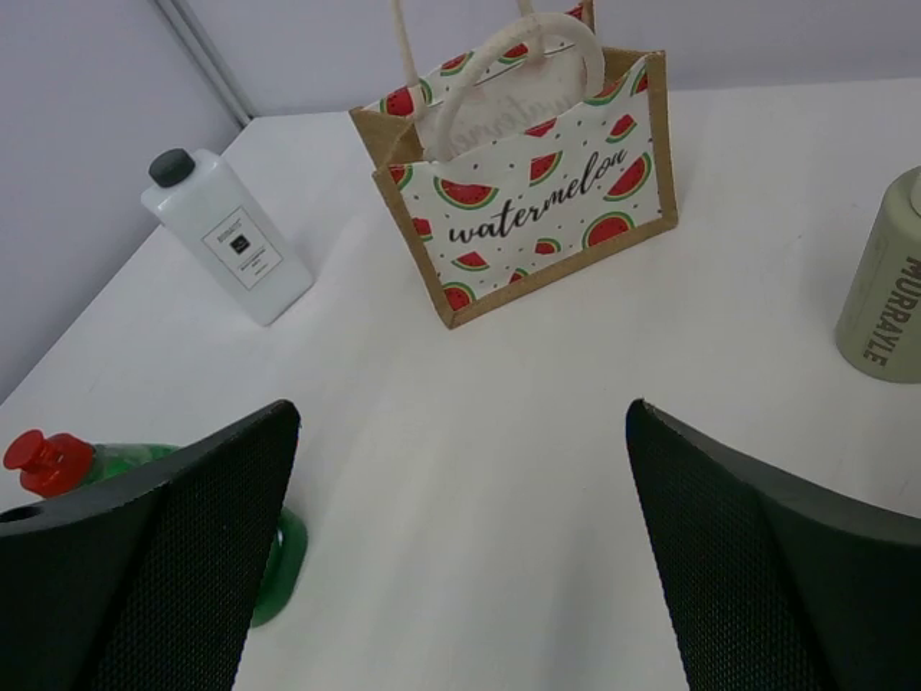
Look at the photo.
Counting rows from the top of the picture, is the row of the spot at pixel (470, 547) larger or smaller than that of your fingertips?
larger
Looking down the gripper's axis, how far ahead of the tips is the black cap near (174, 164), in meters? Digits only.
0.322
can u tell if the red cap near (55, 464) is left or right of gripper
left
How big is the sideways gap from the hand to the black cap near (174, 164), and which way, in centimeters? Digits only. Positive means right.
-23.7
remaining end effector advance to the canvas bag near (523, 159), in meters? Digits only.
0.265
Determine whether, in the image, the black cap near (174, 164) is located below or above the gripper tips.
above
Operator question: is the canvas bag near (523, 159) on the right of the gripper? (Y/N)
Y
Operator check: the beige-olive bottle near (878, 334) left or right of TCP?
right
